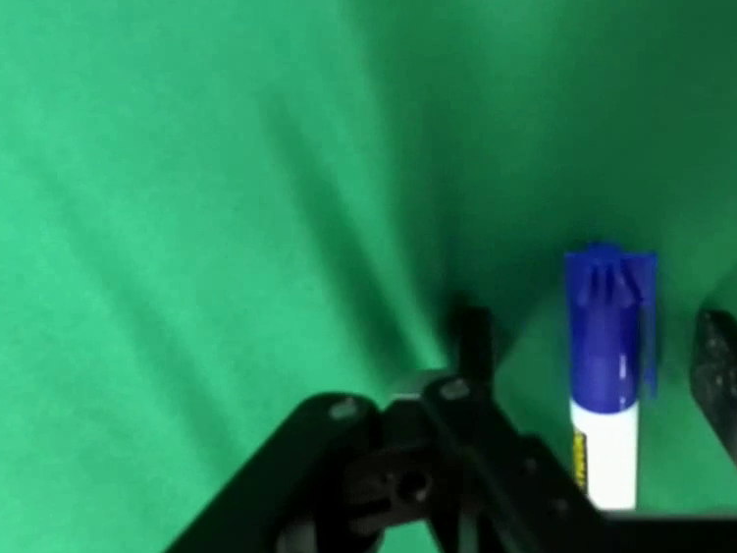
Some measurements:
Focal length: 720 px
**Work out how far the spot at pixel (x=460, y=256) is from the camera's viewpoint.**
About 15.9 centimeters.

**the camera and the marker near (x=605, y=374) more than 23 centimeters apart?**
no

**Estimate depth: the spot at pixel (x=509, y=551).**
It's 8.6 centimeters away.

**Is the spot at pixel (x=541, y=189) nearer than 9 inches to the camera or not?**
yes

